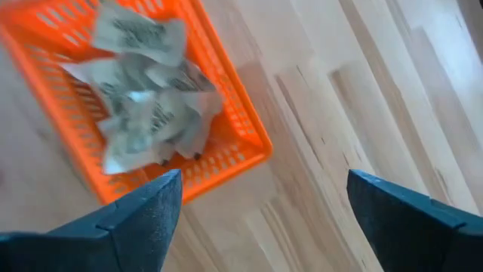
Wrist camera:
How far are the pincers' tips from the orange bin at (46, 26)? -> It's 6.9 inches.
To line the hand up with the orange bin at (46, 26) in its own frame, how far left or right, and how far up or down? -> Shift 5.6 inches to the left and 2.7 inches up.
